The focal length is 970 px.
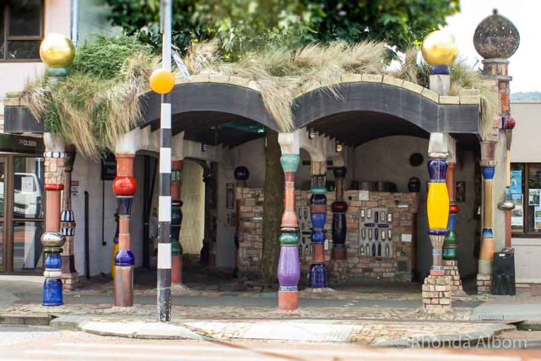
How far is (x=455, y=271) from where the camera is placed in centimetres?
1558

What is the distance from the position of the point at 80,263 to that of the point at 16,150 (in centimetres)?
253

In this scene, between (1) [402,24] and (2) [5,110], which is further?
(1) [402,24]

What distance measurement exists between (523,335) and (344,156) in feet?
23.7

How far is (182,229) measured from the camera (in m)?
22.7

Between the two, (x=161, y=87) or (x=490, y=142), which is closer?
(x=161, y=87)

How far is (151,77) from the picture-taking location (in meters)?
12.5

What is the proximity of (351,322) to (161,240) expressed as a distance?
2699mm

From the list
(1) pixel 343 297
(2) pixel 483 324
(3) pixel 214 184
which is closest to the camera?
(2) pixel 483 324

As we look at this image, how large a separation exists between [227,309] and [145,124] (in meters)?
2.91

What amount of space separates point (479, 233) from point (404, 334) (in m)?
7.81

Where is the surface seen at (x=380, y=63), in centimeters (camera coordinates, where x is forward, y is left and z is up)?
(1374, -156, 167)

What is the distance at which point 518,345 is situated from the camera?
35.7ft

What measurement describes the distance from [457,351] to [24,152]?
871cm

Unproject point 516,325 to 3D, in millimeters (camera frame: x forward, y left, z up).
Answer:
(12570, -3201, -1884)

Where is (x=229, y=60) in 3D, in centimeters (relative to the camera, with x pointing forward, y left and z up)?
(1571, 67, 195)

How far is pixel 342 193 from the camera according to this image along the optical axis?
18.2 meters

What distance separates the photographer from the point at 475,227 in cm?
1892

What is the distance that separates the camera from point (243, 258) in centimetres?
1878

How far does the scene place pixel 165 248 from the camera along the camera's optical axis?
12656 mm

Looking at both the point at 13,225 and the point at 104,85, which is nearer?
the point at 104,85

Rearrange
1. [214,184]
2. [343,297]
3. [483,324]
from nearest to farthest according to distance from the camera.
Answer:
[483,324]
[343,297]
[214,184]

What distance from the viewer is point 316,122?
1405 centimetres
